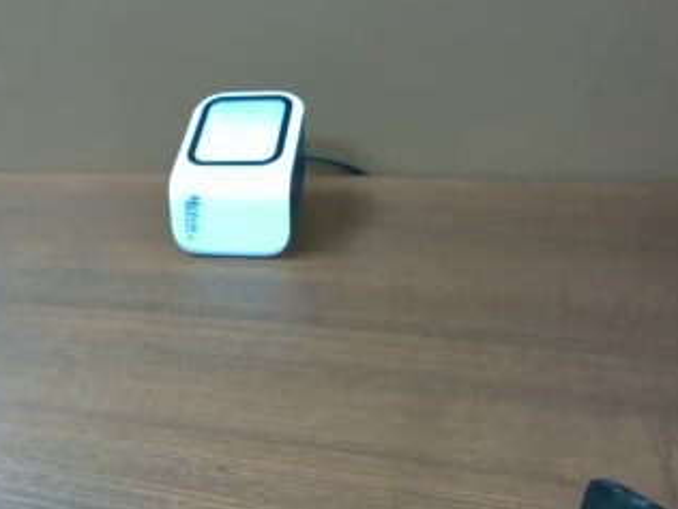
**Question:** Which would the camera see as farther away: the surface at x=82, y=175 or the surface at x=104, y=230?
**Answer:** the surface at x=82, y=175

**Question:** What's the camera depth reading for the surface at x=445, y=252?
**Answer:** 517mm

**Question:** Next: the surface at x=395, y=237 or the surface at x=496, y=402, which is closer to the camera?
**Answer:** the surface at x=496, y=402

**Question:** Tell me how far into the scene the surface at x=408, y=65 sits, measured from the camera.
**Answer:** 589mm

